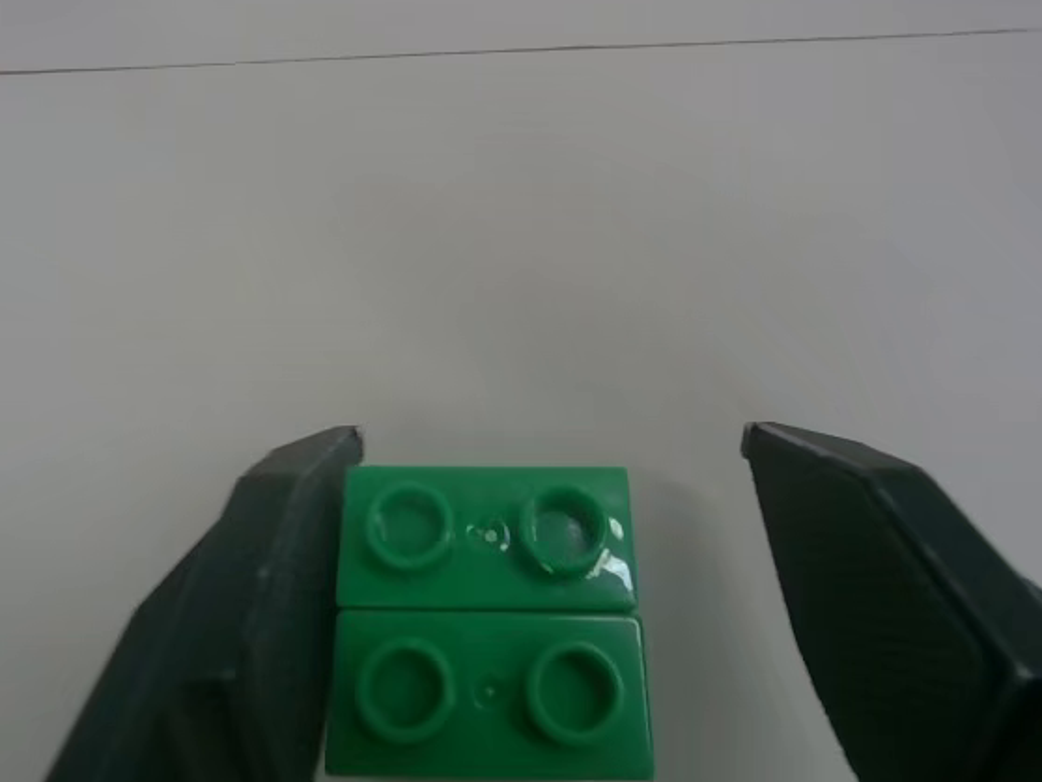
the green cube at x=443, y=695 physical width (millimeters): 17
the green cube at x=443, y=695 length estimate (millimeters): 34
the green cube at x=443, y=695 depth estimate (millimeters): 77
